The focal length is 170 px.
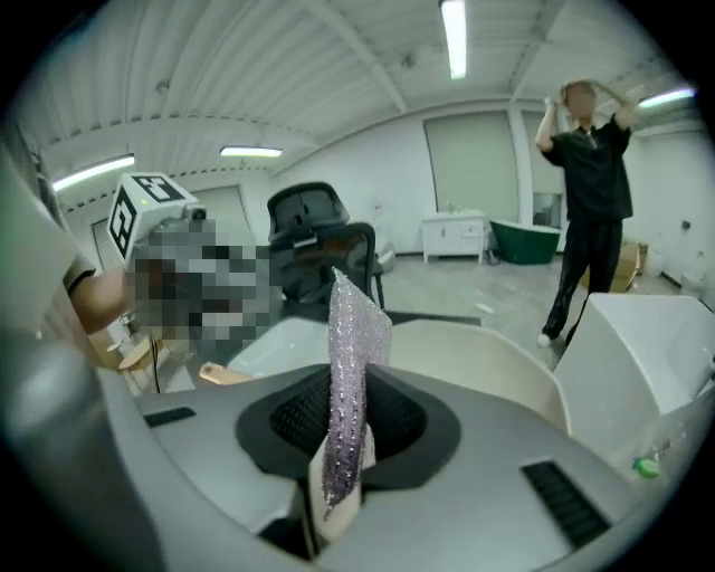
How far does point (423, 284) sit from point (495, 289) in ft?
2.99

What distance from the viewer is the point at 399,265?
3012 millimetres

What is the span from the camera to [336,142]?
290.6cm

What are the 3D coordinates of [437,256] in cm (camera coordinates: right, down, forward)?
(154.3, -48.9, 300.8)

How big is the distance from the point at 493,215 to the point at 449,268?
140.2 centimetres

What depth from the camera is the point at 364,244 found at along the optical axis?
27.01 inches

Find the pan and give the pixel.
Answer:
(225, 374)

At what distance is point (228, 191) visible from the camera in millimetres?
3138

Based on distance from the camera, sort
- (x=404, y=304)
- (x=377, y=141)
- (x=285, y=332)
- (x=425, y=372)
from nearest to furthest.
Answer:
(x=425, y=372) → (x=285, y=332) → (x=404, y=304) → (x=377, y=141)

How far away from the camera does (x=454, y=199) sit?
8.587 feet

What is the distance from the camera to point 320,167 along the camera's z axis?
328.4 centimetres

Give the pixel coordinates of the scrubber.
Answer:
(355,359)

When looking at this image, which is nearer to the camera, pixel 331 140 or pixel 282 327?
pixel 282 327

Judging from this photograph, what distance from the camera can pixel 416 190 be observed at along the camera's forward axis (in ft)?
9.07

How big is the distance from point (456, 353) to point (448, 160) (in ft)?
11.22

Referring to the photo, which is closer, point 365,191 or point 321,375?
point 321,375

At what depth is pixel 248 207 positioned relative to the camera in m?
3.57

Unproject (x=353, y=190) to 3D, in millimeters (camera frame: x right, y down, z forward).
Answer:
(-54, -1888, 3225)

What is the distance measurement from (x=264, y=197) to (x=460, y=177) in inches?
178.03
